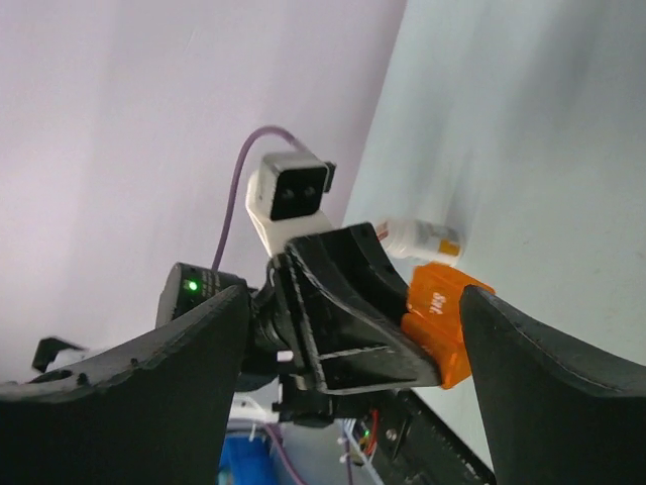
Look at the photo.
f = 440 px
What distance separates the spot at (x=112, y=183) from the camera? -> approx. 0.735 meters
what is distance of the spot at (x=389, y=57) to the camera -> approx. 0.832 meters
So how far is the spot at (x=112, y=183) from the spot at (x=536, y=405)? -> approx. 0.767 meters
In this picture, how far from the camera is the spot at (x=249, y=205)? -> approx. 0.302 meters
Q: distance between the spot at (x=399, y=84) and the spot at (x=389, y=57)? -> approx. 0.122 meters
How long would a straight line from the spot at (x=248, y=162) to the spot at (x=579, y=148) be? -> approx. 0.552 meters
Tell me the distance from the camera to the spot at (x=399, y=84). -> approx. 0.744 meters
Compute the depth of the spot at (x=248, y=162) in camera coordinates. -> approx. 0.794 meters
